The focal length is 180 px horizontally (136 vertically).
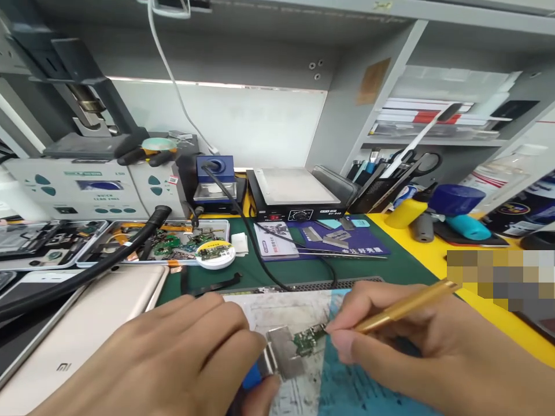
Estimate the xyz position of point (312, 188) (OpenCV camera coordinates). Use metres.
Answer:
(0.063, -0.047, 0.352)

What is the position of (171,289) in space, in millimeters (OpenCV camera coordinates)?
(-122, 124, 200)

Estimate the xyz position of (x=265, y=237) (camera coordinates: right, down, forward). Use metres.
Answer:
(-0.019, 0.061, 0.286)

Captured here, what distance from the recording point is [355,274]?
0.249 m

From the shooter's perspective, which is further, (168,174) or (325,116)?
(325,116)

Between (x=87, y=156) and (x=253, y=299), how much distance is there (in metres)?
0.297

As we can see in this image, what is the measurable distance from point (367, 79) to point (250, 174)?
0.934ft

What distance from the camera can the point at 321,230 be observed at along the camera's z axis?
324mm

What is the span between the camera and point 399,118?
0.314m

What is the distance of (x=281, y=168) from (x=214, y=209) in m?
0.210

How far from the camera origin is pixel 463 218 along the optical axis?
0.354m

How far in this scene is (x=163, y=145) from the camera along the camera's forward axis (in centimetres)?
24.0

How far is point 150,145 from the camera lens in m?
0.236

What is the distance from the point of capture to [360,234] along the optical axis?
1.086ft

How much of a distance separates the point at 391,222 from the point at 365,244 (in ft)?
0.329

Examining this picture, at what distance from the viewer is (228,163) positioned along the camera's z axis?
339 mm

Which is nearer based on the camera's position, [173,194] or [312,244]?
[173,194]

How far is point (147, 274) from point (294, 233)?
8.47 inches

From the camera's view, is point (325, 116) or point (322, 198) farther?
point (325, 116)

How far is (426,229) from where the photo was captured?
336mm

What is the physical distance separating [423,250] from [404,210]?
0.088 metres
